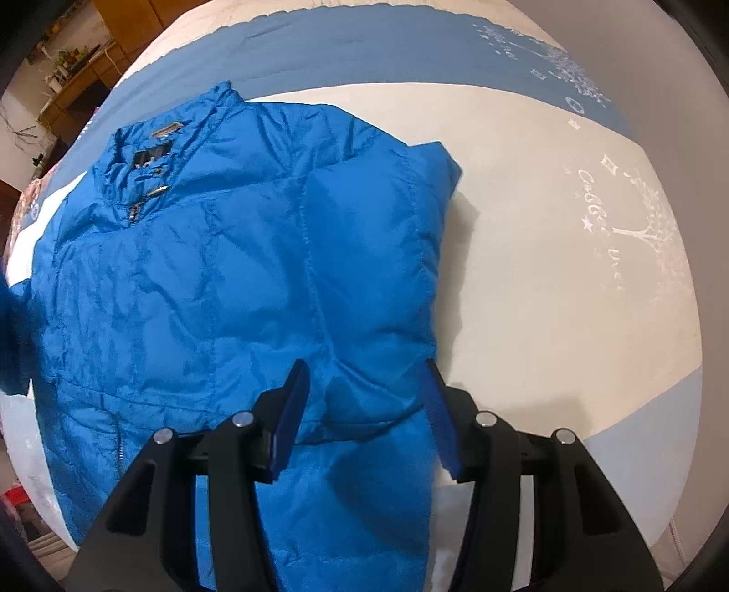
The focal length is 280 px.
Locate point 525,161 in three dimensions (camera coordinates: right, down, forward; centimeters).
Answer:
(14.4, -12.4, 19.8)

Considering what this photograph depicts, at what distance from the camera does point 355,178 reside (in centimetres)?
14.7

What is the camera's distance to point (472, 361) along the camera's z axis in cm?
16.7

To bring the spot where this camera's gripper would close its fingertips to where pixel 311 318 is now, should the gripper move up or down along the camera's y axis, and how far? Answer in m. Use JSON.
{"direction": "up", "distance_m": 0.026}

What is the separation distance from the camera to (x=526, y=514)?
0.457 feet

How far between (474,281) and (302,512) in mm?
182

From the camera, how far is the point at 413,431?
0.14 m

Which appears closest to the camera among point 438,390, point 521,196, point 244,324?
point 438,390

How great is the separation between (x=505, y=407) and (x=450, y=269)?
101mm

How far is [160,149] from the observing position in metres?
0.19

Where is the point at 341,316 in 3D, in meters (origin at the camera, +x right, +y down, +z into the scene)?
(-0.012, 0.009, 0.149)

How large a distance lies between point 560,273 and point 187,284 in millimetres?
273

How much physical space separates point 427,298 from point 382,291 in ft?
0.07

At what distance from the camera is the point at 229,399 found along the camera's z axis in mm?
145

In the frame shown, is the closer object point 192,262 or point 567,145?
point 192,262

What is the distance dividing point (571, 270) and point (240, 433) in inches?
9.32

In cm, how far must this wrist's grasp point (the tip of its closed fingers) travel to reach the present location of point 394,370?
1.9

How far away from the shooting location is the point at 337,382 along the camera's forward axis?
14.5cm

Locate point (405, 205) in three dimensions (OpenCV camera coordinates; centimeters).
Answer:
(2.1, -4.9, 13.8)

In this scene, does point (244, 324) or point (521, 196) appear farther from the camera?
point (521, 196)

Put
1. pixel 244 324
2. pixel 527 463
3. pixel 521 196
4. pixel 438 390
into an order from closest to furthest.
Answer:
pixel 527 463, pixel 438 390, pixel 244 324, pixel 521 196

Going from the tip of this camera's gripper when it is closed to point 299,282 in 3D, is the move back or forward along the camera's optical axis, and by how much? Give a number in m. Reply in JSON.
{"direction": "forward", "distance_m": 0.031}

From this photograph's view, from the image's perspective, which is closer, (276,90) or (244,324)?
(244,324)

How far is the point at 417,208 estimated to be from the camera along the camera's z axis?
13.8 centimetres

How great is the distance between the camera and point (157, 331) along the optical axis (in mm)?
157

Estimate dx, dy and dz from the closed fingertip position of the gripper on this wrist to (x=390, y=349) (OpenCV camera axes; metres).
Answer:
(0.012, -0.011, 0.013)

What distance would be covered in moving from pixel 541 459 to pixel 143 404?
22.5cm
